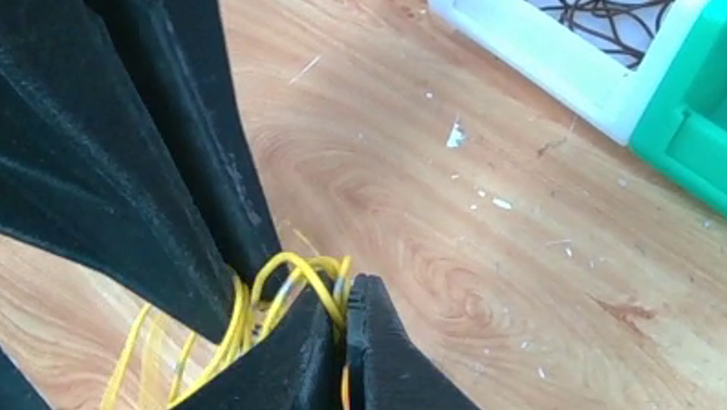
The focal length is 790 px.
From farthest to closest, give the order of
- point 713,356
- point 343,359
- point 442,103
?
point 442,103 → point 713,356 → point 343,359

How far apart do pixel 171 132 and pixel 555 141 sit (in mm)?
260

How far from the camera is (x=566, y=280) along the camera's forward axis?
341 millimetres

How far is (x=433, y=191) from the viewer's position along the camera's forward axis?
0.37 meters

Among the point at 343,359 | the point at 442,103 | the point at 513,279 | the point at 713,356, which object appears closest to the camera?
the point at 343,359

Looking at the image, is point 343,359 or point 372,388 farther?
point 343,359

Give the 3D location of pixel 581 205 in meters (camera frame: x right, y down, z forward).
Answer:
(0.098, 0.000, 0.352)

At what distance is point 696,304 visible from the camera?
1.057 ft

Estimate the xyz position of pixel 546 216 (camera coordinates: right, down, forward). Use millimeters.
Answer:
(83, 5, 354)

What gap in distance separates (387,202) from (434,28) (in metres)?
0.10

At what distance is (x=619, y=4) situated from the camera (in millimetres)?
377

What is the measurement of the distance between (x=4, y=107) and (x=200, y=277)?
0.148ft

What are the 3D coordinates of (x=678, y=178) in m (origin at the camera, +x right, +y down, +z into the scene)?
(0.127, -0.011, 0.312)

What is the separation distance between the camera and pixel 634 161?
0.35 meters

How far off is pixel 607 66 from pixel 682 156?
0.05 m

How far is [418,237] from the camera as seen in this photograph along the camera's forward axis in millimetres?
367

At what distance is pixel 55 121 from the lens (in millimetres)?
120

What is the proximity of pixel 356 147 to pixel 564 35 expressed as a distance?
117 mm

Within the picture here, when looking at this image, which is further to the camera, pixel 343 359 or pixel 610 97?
pixel 610 97

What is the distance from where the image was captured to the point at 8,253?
428mm

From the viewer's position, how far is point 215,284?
151mm

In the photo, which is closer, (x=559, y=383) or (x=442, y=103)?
(x=559, y=383)
